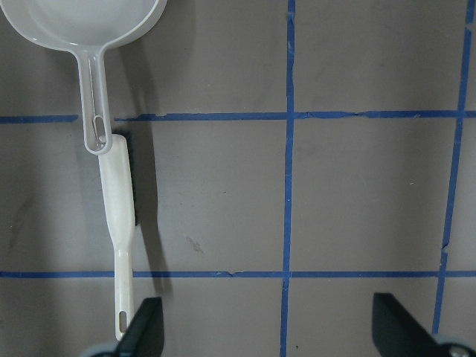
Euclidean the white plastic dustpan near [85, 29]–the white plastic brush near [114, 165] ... 19.5 cm
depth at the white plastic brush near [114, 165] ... 45.4 cm
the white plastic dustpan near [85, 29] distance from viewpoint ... 47.5 cm
